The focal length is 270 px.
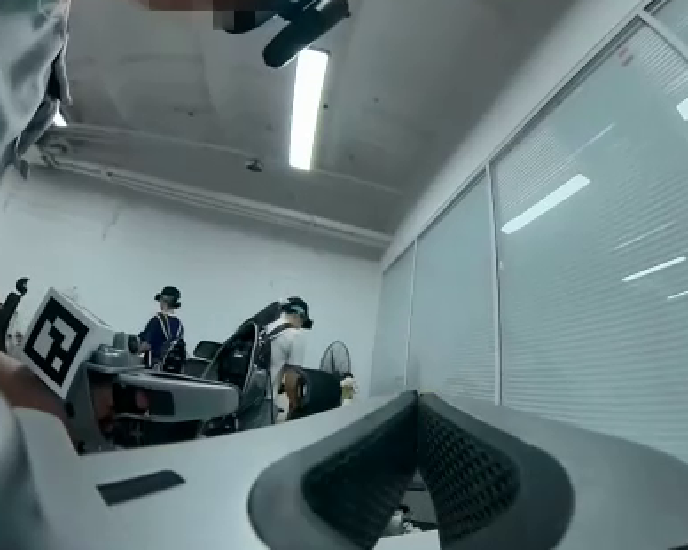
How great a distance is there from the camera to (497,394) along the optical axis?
1.03 meters

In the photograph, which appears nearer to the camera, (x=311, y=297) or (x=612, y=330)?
(x=612, y=330)

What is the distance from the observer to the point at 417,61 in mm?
2130

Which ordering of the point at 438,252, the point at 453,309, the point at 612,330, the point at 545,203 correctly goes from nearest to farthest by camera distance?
the point at 612,330, the point at 545,203, the point at 453,309, the point at 438,252

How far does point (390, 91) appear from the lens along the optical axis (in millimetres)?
2533

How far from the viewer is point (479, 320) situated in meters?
1.32

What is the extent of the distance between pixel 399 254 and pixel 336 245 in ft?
3.95

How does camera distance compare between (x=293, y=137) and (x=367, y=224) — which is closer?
(x=293, y=137)

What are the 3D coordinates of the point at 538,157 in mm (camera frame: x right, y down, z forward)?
(955, -606, 1038)

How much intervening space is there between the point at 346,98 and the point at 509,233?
2.56 meters

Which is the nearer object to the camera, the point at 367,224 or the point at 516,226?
the point at 516,226

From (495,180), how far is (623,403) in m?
1.36

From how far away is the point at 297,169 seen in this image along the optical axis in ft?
12.30

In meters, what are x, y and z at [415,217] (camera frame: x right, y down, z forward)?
(0.763, -0.628, 2.777)

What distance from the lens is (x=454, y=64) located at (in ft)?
6.67

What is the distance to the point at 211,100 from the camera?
3.14 meters

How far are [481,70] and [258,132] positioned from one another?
306.0 cm

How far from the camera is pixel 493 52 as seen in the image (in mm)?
1643

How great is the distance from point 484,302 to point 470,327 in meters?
0.18

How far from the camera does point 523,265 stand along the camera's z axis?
3.434 feet

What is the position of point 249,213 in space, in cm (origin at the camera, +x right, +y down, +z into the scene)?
(-126.8, -78.5, 353.3)

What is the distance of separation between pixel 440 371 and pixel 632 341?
1.24 meters

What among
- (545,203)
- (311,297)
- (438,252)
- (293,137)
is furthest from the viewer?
(311,297)
